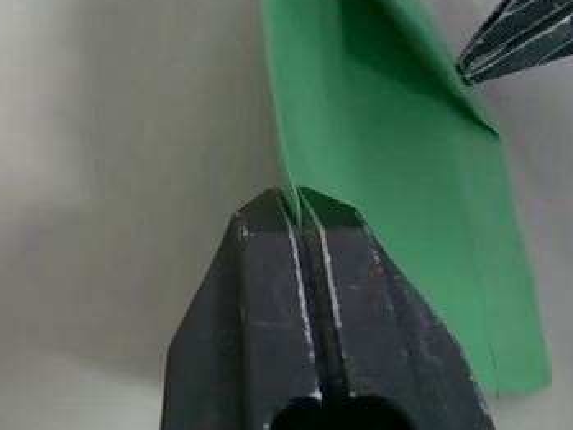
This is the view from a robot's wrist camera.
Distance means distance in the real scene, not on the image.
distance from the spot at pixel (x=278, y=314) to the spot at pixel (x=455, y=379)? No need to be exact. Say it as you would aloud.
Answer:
Two centimetres.
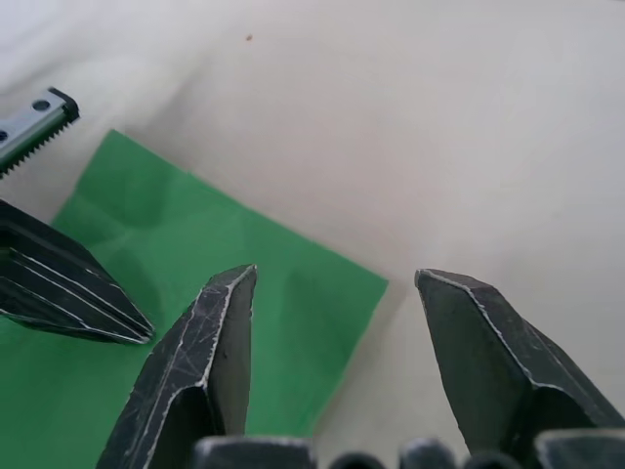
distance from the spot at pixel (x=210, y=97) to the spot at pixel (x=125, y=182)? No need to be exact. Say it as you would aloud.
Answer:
Six centimetres.
